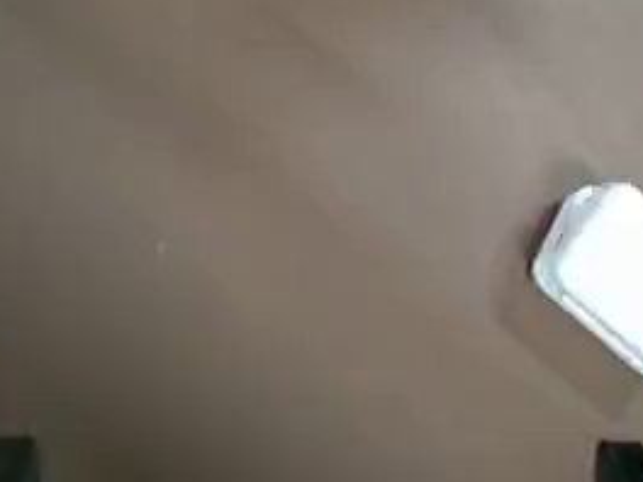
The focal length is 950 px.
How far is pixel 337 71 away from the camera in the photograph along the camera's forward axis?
52.3 centimetres

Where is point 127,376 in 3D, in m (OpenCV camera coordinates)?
(-0.088, 0.061, 0.444)

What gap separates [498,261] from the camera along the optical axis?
547mm

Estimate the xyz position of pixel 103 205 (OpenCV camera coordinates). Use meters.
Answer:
(-0.102, -0.018, 0.453)

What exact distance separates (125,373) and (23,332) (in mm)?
49

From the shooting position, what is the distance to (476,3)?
0.578 meters

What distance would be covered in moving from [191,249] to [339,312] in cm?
8.5

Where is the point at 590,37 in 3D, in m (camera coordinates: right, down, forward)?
(0.181, -0.137, 0.616)

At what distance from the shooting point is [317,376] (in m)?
0.484

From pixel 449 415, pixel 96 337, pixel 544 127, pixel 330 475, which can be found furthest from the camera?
pixel 544 127

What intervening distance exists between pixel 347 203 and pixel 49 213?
0.155m

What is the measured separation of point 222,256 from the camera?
475mm

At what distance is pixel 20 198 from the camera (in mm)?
437

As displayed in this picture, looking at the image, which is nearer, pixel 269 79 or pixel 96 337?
pixel 96 337

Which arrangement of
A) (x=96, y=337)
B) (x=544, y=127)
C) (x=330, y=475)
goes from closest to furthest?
1. (x=96, y=337)
2. (x=330, y=475)
3. (x=544, y=127)

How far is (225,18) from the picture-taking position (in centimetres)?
50.0

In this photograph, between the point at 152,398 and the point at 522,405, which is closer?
the point at 152,398

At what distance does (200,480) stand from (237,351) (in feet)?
0.201

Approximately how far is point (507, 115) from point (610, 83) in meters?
0.095

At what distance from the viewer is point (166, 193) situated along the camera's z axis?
0.468 m

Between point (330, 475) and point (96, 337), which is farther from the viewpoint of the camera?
point (330, 475)

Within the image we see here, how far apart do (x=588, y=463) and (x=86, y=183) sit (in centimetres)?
32.0

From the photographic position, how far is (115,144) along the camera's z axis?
46.1cm
